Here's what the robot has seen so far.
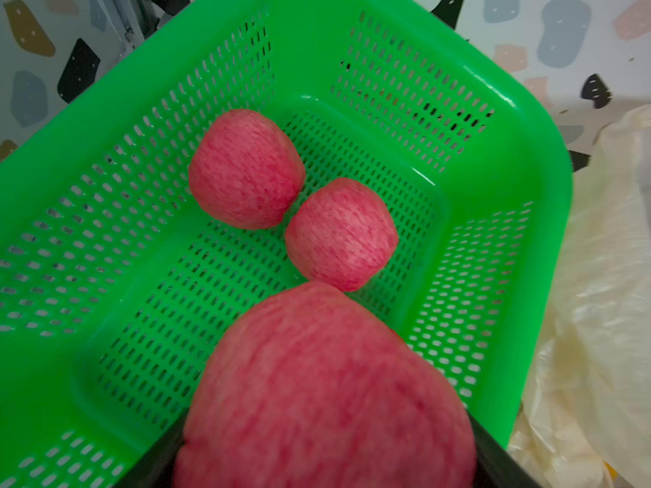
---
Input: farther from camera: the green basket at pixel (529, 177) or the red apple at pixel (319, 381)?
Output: It's the green basket.
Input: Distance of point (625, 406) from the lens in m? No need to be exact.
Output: 0.16 m, roughly.
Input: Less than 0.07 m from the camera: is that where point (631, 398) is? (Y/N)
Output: N
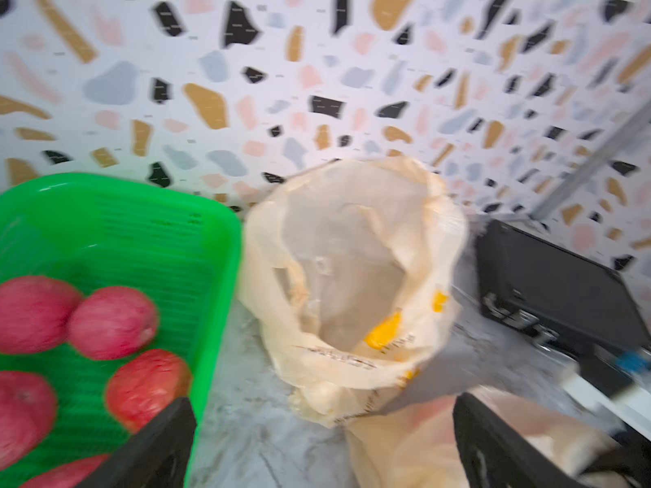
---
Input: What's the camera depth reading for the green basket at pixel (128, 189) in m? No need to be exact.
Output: Maybe 0.34 m.
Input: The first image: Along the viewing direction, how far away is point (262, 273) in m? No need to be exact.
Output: About 0.22 m from the camera.
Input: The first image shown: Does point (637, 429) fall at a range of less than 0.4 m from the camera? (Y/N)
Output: Y
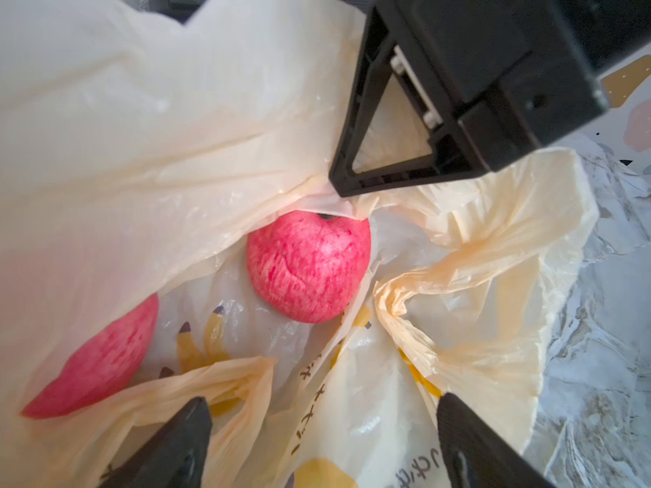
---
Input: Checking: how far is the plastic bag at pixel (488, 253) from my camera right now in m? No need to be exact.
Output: Maybe 0.13 m.
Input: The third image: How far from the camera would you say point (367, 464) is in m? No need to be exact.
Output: Somewhere near 0.13 m.
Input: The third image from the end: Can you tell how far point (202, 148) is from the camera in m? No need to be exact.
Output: Its depth is about 0.17 m.
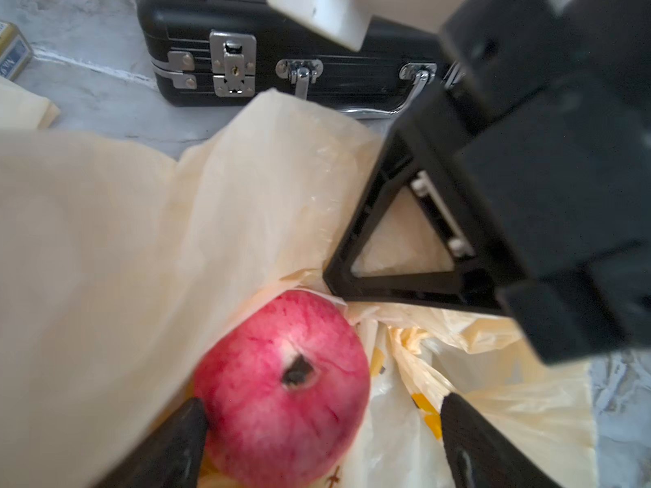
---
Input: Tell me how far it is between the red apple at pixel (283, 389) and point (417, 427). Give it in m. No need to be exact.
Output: 0.11 m
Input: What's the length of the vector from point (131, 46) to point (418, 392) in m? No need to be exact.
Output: That's roughly 0.31 m.
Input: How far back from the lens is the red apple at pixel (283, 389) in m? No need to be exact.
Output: It's roughly 0.09 m from the lens.
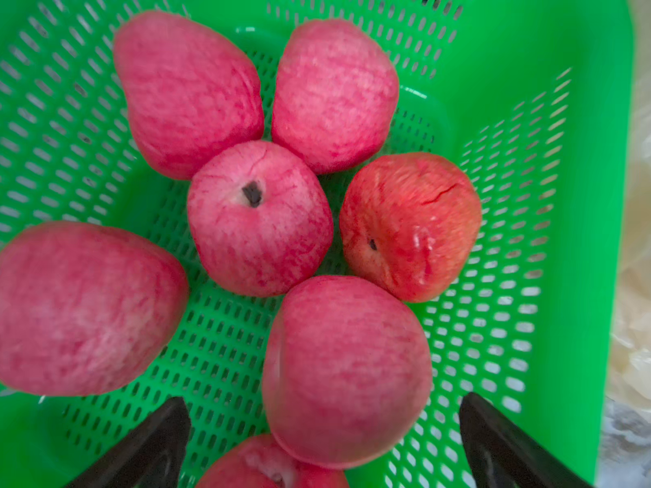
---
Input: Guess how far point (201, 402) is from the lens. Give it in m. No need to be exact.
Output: Approximately 0.17 m.
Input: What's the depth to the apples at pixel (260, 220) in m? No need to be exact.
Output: Its depth is about 0.12 m.
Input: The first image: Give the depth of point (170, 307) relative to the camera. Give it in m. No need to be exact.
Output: 0.20 m, roughly.
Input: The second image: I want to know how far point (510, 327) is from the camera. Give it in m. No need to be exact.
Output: Close to 0.48 m.
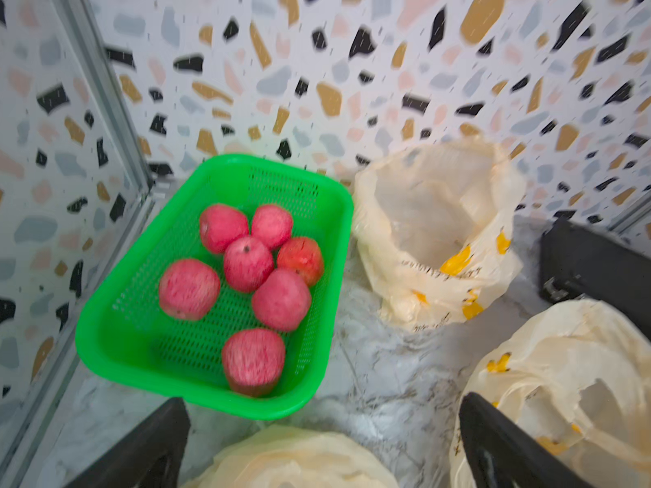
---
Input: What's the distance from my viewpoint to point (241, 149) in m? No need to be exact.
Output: 0.55 m or so.
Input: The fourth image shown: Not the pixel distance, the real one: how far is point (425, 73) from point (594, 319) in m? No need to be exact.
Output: About 0.24 m apart.
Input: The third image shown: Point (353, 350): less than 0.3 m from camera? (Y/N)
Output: Y
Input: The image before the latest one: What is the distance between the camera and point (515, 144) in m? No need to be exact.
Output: Point (515, 144) sits about 0.15 m away.
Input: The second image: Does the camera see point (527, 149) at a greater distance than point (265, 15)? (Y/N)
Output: Y
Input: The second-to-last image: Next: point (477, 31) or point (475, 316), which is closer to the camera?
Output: That's point (475, 316).
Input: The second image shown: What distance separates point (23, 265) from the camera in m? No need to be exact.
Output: 0.31 m, roughly.
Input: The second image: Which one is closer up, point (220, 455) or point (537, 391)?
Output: Point (220, 455) is the nearer one.
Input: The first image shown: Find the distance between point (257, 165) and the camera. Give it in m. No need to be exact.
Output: Approximately 0.17 m.
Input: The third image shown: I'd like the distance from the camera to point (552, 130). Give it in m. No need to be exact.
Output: Depth: 0.07 m.
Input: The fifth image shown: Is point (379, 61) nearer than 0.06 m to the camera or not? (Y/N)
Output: N
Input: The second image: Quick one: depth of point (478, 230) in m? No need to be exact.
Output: The camera is 0.66 m from point (478, 230).
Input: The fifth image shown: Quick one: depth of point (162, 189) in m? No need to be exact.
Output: Its depth is about 0.19 m.
